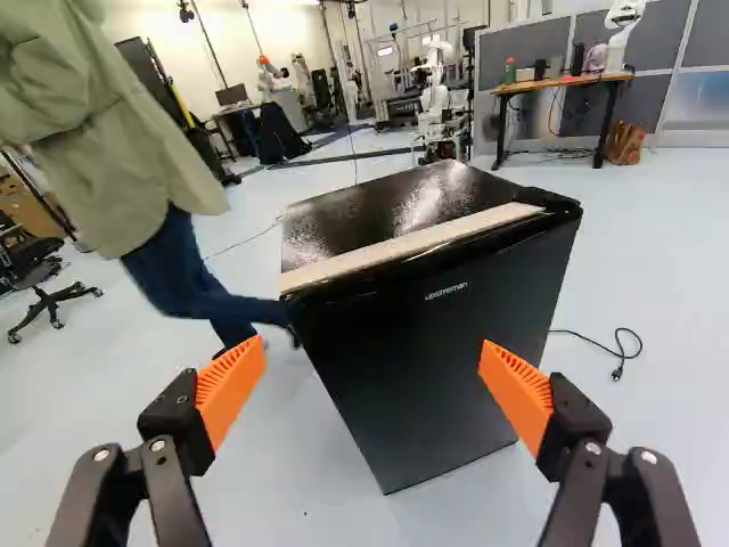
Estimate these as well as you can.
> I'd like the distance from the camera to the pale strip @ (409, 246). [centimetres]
It's roughly 41.6cm from the lens.
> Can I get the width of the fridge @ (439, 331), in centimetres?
roughly 45.6cm
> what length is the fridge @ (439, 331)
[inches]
Approximately 34.1in.
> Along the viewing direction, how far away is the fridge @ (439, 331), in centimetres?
It's 46.3cm away.
